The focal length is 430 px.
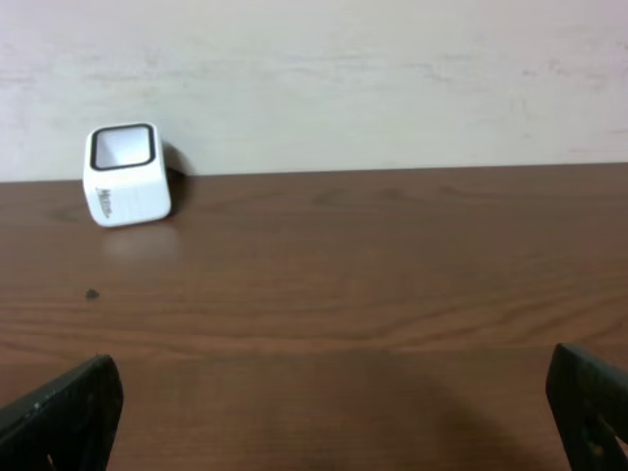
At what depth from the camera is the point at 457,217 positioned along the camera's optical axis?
1.614ft

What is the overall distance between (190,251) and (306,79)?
0.866ft

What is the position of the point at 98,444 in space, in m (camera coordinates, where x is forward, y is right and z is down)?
(0.086, -0.043, 0.042)

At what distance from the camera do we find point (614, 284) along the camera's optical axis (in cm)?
37.8

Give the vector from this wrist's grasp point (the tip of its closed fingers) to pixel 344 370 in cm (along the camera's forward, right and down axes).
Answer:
(21.4, 2.0, 6.4)

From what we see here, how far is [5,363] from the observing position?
1.082ft

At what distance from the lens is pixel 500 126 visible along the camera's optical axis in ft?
1.86

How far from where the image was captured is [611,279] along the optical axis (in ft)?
1.26

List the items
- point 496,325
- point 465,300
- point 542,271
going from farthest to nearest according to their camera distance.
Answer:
point 542,271
point 465,300
point 496,325

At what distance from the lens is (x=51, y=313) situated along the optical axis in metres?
0.38

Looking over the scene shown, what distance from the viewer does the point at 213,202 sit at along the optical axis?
0.55 m

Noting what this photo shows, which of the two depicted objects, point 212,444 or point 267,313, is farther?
point 267,313

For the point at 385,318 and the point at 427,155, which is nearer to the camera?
the point at 385,318

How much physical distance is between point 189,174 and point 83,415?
0.57 meters

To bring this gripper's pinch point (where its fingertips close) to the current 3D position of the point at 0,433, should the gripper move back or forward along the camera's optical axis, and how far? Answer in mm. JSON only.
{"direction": "back", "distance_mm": 30}

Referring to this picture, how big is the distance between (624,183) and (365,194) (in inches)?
13.80

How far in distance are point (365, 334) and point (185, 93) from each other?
0.40 m

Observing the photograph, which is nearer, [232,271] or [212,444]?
[212,444]

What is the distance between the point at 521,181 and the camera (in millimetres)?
569

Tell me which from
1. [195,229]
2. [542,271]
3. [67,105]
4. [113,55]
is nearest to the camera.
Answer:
[542,271]

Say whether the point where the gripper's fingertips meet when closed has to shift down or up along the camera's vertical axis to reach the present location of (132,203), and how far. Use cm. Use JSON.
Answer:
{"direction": "up", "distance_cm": 7.1}

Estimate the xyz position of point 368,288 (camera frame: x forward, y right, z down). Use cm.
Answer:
(38.8, 5.0, 4.8)

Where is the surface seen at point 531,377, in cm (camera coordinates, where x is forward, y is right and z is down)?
(29.5, 15.5, 10.1)

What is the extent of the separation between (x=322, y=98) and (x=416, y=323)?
33.4cm

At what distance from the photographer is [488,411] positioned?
0.28 metres

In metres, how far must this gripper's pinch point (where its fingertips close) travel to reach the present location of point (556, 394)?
0.05

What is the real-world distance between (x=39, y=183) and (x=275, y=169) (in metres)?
0.34
